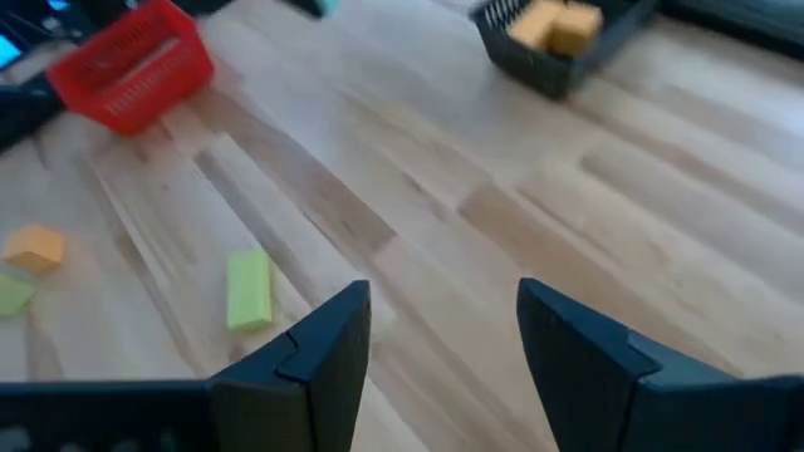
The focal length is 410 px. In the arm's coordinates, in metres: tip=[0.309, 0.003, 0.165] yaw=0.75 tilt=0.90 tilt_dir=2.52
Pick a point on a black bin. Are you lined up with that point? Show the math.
Black bin: pixel (548, 73)
Spot straight below the gripper: (495, 391)
Gap right in the picture ≈ 0.070 m
Gap up in the picture ≈ 0.244 m
Picture right, in the arm's axes = (cos(yaw), sin(yaw)) = (cos(0.75), sin(0.75)) = (0.732, 0.682)
Picture up, in the arm's axes = (-sin(yaw), cos(yaw)) = (-0.682, 0.732)
Move = gap right × picture right + gap up × picture up = 0.070 × (0.732, 0.682) + 0.244 × (-0.682, 0.732) = (-0.115, 0.226) m
Goal = tip + move = (0.309, 0.003) + (-0.115, 0.226) = (0.194, 0.229) m
Length of the move = √((-0.115)² + 0.226²) = 0.254 m
Lined up (within 0.02 m)? 0.254 ≥ 0.02, so no
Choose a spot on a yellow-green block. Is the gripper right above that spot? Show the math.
Yellow-green block: pixel (249, 263)
Spot straight below the gripper: (495, 391)
Gap right in the picture ≈ -0.182 m
Gap up in the picture ≈ 0.098 m
Picture right, in the arm's axes = (cos(yaw), sin(yaw)) = (cos(0.75), sin(0.75)) = (0.732, 0.682)
Picture up, in the arm's axes = (-sin(yaw), cos(yaw)) = (-0.682, 0.732)
Move = gap right × picture right + gap up × picture up = -0.182 × (0.732, 0.682) + 0.098 × (-0.682, 0.732) = (-0.200, -0.052) m
Goal = tip + move = (0.309, 0.003) + (-0.200, -0.052) = (0.109, -0.049) m
Length of the move = √((-0.200)² + (-0.052)²) = 0.207 m
Lined up (within 0.02 m)? 0.207 ≥ 0.02, so no
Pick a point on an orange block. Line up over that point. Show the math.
Orange block: pixel (34, 246)
Spot straight below the gripper: (495, 391)
Gap right in the picture ≈ -0.396 m
Gap up in the picture ≈ 0.127 m
Picture right, in the arm's axes = (cos(yaw), sin(yaw)) = (cos(0.75), sin(0.75)) = (0.732, 0.682)
Picture up, in the arm's axes = (-sin(yaw), cos(yaw)) = (-0.682, 0.732)
Move = gap right × picture right + gap up × picture up = -0.396 × (0.732, 0.682) + 0.127 × (-0.682, 0.732) = (-0.376, -0.177) m
Goal = tip + move = (0.309, 0.003) + (-0.376, -0.177) = (-0.067, -0.174) m
Length of the move = √((-0.376)² + (-0.177)²) = 0.416 m
Lined up already (within 0.02 m)? 0.416 ≥ 0.02, so no
